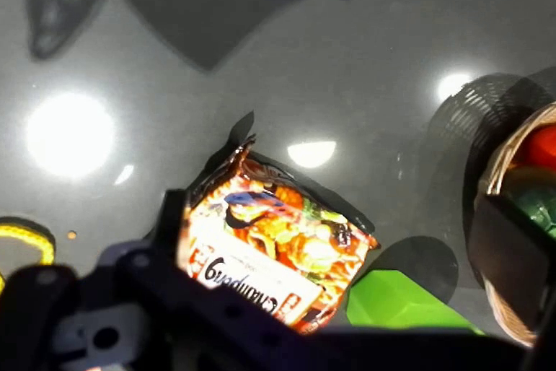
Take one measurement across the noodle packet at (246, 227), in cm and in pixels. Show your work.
True size ~ 15.5 cm
Edges: (195, 184), (338, 304)
Apparent size = sqrt((338 - 195)**2 + (304 - 184)**2) = 187 px
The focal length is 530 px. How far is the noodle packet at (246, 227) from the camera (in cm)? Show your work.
Depth = focal length * true size / apparent size = 530 * 15.5 / 187 = 43.9 cm
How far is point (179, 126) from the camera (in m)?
0.409
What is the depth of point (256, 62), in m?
0.407
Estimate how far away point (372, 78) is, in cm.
43.0
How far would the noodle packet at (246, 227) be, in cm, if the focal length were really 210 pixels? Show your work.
Depth = focal length * true size / apparent size = 210 * 15.5 / 187 = 17.4 cm
